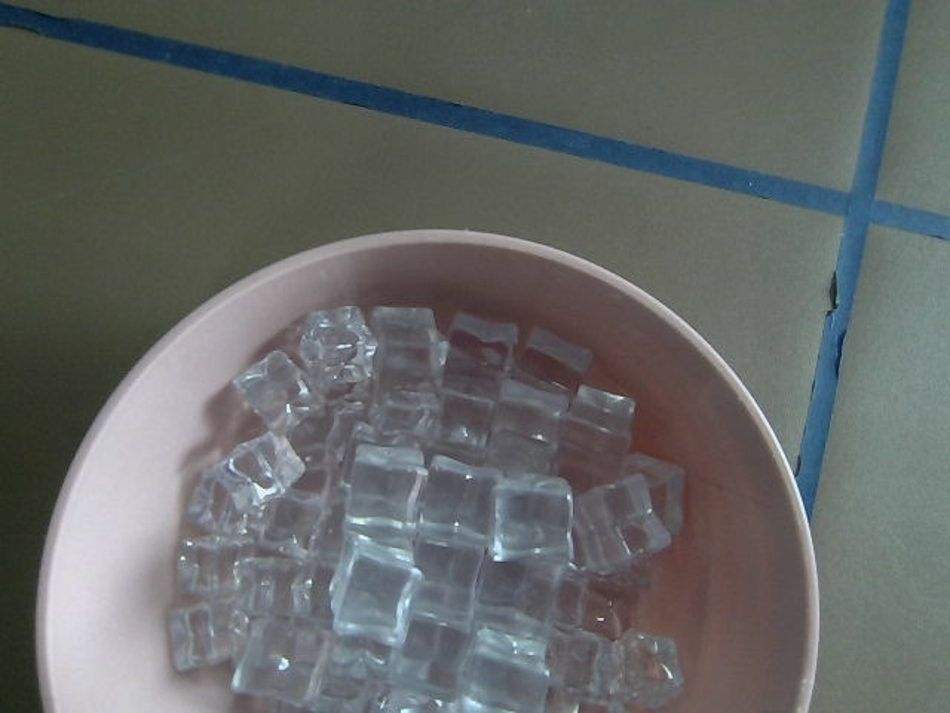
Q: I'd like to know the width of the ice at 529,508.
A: 1.0 in.
